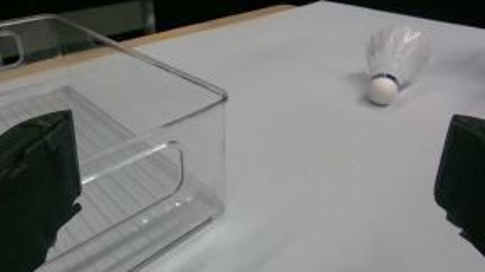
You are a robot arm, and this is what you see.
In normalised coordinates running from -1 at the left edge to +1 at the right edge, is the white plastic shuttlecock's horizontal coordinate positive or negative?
positive
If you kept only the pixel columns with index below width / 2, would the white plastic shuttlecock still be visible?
no
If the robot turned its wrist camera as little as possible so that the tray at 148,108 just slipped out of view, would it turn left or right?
right
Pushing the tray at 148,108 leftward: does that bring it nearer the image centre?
no
